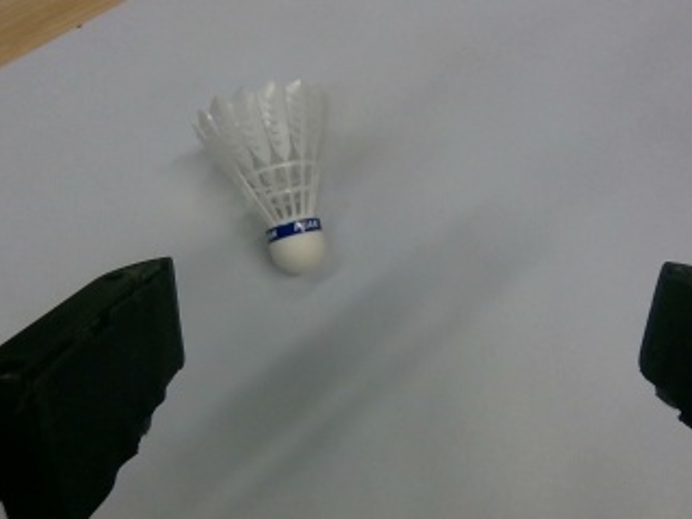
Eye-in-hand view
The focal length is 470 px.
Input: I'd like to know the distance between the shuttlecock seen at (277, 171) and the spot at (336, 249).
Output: 50 millimeters.
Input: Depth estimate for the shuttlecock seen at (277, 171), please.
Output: 206 millimeters.
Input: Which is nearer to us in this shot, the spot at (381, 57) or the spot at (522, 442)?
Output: The spot at (522, 442).
